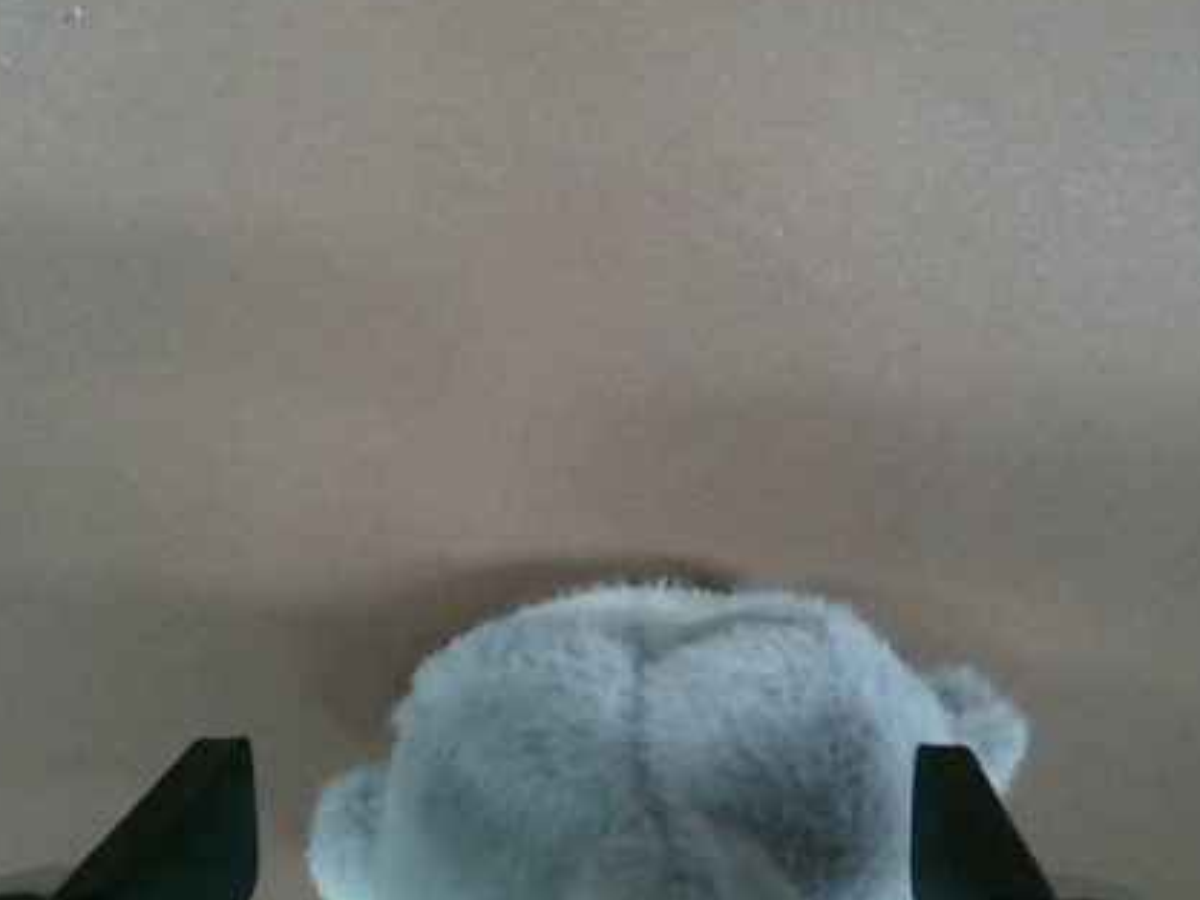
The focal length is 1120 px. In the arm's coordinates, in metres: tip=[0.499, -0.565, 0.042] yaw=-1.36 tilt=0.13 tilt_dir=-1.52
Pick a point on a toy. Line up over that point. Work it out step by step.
Toy: pixel (628, 835)
Where the gripper would land: (583, 807)
Gap right in the image ≈ 0.005 m
Gap up in the image ≈ 0.008 m, after correcting for the viewing angle (in raw pixels, the point is below the landing spot)
Image right, in the arm's axes = (cos(yaw), sin(yaw)) = (cos(-1.36), sin(-1.36)) = (0.209, -0.978)
Image up, in the arm's axes = (-sin(yaw), cos(yaw)) = (0.978, 0.209)
Move = gap right × image right + gap up × image up = 0.005 × (0.209, -0.978) + 0.008 × (0.978, 0.209) = (0.009, -0.003) m
New position = tip + move = (0.499, -0.565) + (0.009, -0.003) = (0.508, -0.568) m
Length of the move = √(0.009² + (-0.003)²) = 0.009 m
Lined up already (within 0.02 m)? 0.009 < 0.02, so yes
